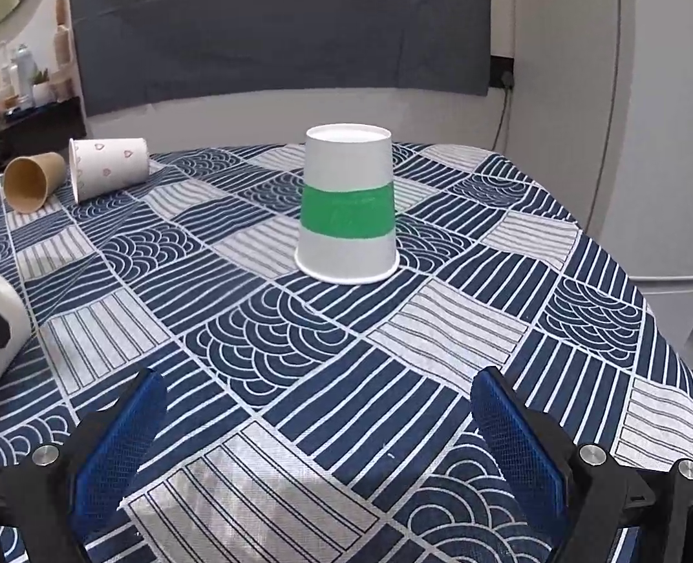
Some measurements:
### How much larger is the depth of point (71,33) than that of point (594,203)? [mm] No need to be exact. Number only.
168

### the depth at point (487,59)? [mm] No need to be exact. Number only.
875

### Between point (436,194) and point (214,322), which is at greater depth?
point (436,194)

### Quick one: point (29,2) or point (315,339), which is farther out from the camera?
point (29,2)

### Taking depth into account, what's the distance between point (436,194) and point (315,339)? [mm] No need to be exact. Number only.
231

### What is the distance between point (214,322) and point (594,203), measured point to point? [mm] No need to be exact. Number only.
675

### Based on this photo, what's the distance between point (71,33) and point (487,59)? [mm] No need to be exact. Number only.
1180

